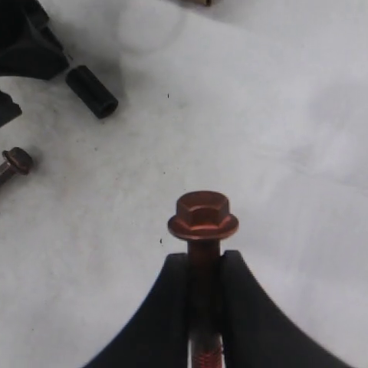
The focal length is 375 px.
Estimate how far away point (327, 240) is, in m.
0.248
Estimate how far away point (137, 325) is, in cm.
7.8
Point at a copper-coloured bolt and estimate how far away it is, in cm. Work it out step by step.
Position in the image: (202, 217)
Endpoints: (190, 334), (207, 191)
Span in pixels = sqrt((207 - 190)^2 + (334 - 191)^2) = 144 px
Physical span ≈ 3.9 cm
Depth = focal length * physical span / span in pixels = 375 * 3.9 / 144 = 10.2 cm
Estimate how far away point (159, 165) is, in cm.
25.6
